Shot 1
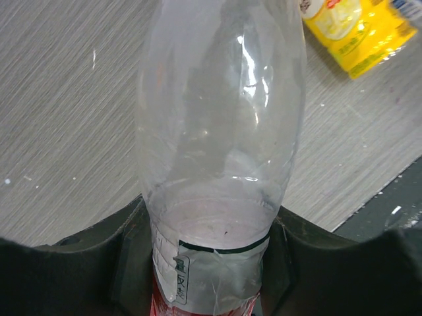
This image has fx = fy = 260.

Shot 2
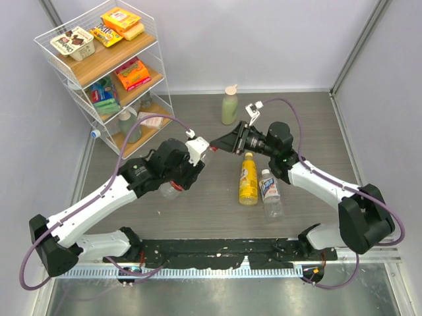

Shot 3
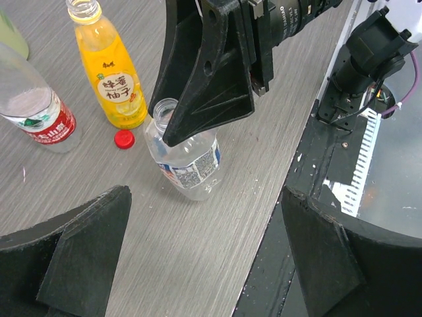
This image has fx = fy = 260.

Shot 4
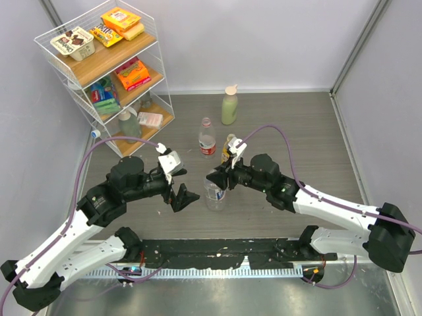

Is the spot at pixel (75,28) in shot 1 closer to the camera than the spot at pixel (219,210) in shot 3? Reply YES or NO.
YES
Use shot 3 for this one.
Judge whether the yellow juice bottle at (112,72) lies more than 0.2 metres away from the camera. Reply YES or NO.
YES
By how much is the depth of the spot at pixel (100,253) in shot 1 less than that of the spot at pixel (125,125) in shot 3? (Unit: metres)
0.355
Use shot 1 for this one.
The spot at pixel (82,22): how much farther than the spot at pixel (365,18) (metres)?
0.084
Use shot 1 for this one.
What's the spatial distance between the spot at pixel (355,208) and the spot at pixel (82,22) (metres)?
0.417
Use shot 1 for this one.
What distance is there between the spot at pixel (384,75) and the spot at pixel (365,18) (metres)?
0.096
